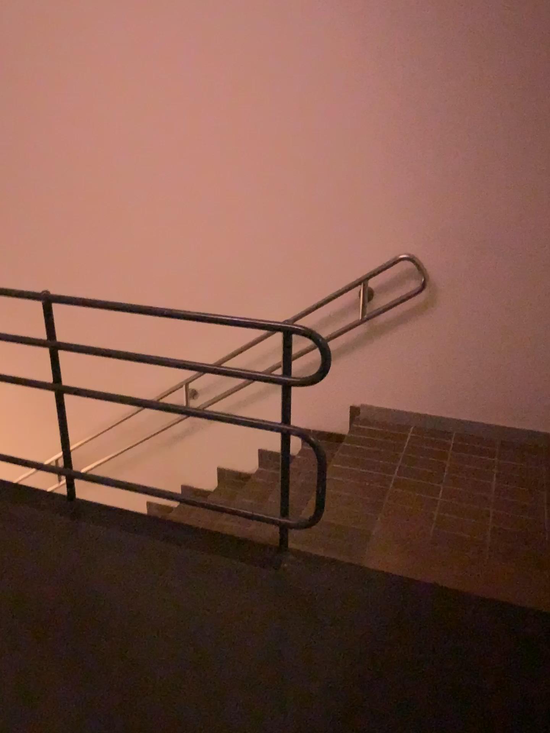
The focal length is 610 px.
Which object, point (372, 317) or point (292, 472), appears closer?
point (292, 472)

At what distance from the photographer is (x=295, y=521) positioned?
215cm

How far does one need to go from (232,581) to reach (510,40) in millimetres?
2338

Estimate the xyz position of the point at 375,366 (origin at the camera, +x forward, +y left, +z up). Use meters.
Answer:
(3.17, -0.53, -0.04)

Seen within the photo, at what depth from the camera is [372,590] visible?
2.07m

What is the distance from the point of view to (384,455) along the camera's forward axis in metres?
2.93

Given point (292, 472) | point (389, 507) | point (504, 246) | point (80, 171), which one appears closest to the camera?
point (292, 472)

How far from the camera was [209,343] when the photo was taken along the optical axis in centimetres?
354

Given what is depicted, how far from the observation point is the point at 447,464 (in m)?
2.83

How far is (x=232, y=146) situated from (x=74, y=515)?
1865 millimetres

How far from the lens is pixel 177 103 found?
119 inches

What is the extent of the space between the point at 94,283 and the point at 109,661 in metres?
2.33

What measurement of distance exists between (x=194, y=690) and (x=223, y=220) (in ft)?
7.22

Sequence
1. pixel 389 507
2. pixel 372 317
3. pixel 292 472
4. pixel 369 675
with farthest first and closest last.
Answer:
pixel 372 317, pixel 389 507, pixel 292 472, pixel 369 675

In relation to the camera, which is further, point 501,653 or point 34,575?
point 34,575

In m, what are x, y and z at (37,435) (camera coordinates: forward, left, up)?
(4.10, 1.59, -0.52)

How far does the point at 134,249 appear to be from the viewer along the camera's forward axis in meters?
3.42

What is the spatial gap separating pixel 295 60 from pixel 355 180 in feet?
1.96

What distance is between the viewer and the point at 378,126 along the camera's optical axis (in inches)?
107

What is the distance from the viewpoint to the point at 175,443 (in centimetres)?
383

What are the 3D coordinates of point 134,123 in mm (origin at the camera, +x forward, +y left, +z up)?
(3146, 718, 1214)

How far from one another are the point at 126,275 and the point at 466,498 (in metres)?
2.20

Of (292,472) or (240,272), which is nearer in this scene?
(292,472)
